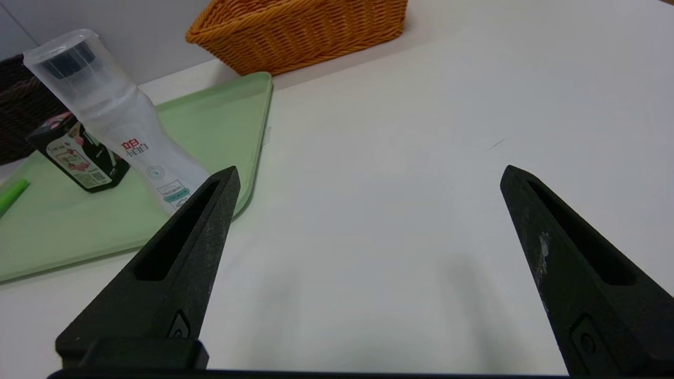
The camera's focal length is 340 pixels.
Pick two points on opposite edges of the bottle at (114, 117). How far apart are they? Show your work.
Physical size ≈ 4.0 cm
Edges: (94, 137), (142, 92)
Apparent size = √((142 - 94)² + (137 - 92)²) = 66 px
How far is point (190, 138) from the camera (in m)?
0.392
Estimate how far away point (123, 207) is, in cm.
33.5
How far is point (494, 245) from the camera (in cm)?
19.2
